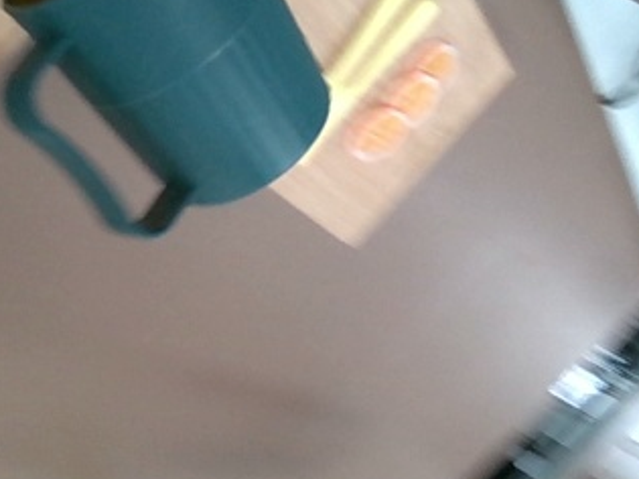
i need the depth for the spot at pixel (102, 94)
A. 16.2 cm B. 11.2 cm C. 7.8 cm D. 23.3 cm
D. 23.3 cm
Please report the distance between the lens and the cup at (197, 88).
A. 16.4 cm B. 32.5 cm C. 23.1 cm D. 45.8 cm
C. 23.1 cm
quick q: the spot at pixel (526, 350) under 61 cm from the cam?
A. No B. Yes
A. No
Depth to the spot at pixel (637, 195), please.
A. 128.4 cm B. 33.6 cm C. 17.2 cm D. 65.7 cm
A. 128.4 cm
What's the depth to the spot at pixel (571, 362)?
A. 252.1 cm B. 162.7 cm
B. 162.7 cm
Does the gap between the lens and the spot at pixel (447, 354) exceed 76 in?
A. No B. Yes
A. No
